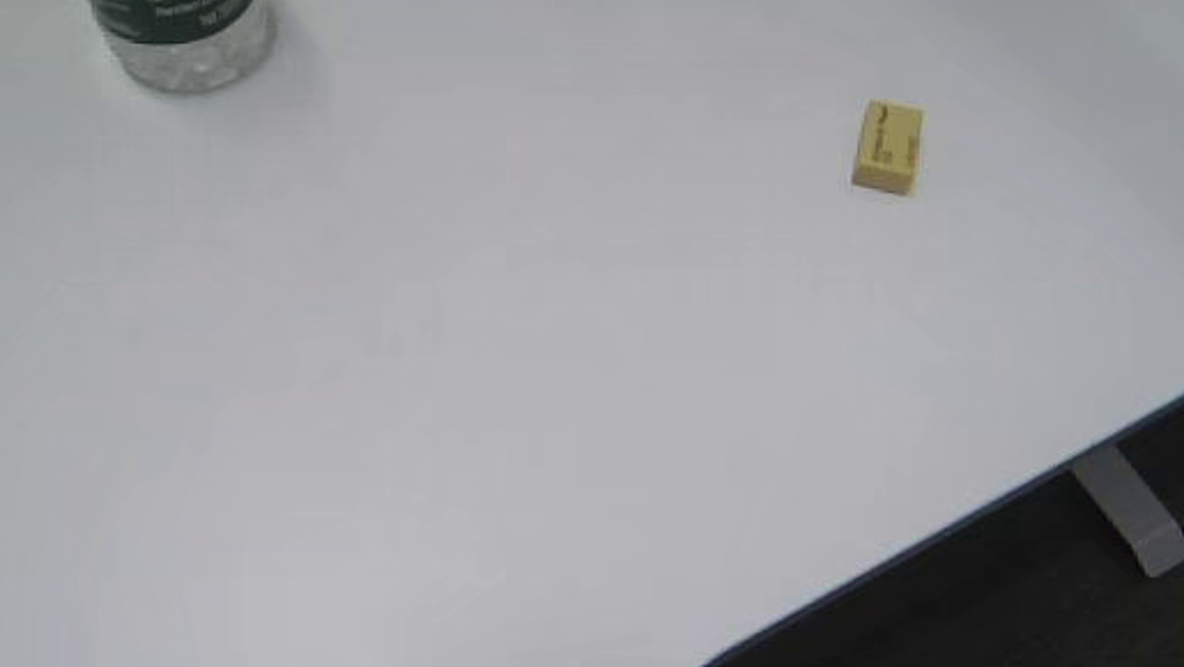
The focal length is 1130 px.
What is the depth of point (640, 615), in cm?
34.4
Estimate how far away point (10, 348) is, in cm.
36.8
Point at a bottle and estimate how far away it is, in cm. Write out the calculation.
Position in the image: (185, 40)
Opposite edges: (109, 40), (272, 40)
Apparent size = 272 - 109 = 163 px
Real size ≈ 5.6 cm
Depth = focal length * real size / apparent size = 1130 * 5.6 / 163 = 38.8 cm
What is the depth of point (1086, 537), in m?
1.130
